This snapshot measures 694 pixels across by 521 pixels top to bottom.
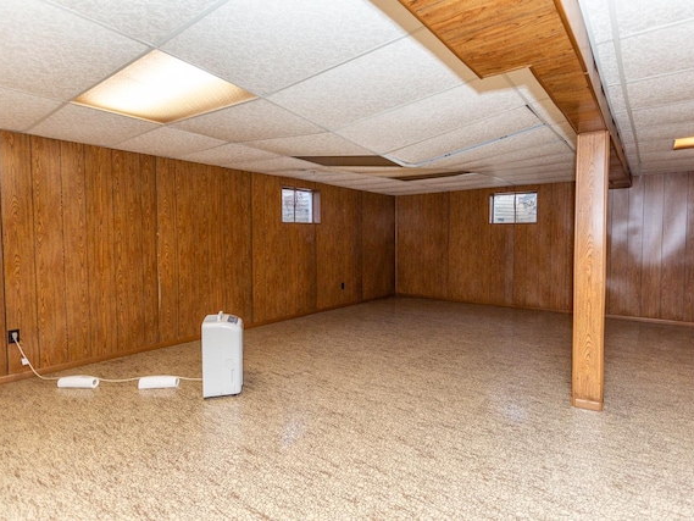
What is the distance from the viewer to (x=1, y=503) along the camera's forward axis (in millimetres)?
1991

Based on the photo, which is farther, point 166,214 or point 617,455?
point 166,214

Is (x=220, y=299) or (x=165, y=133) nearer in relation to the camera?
(x=165, y=133)

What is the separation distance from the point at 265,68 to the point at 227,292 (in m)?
3.63

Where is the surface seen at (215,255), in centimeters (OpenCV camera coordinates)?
(-163, -6, 512)

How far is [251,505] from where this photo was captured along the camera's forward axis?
75.8 inches

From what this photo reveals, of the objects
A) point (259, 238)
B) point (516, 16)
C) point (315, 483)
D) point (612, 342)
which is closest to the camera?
point (516, 16)

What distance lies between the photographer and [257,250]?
18.6 ft

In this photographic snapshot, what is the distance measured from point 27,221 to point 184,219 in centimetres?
145

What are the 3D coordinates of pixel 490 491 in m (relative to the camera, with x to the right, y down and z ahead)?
(0.71, 1.14, 1.98)

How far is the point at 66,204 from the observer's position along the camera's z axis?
12.7 ft

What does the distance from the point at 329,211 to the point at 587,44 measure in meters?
5.22

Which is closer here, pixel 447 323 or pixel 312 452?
pixel 312 452

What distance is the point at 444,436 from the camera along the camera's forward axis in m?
2.53

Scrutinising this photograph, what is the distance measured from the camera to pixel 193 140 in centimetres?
372

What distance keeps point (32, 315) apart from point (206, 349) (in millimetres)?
1822

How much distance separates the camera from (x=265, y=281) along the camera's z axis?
5.77 m

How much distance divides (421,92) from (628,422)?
2549 mm

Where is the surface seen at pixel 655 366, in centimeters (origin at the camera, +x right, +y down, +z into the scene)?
(292, 100, 370)

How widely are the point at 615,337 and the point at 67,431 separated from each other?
547 cm

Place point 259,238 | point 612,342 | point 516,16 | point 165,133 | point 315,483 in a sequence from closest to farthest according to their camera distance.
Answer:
point 516,16 < point 315,483 < point 165,133 < point 612,342 < point 259,238

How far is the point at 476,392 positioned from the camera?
3207mm

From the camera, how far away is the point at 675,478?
79.6 inches
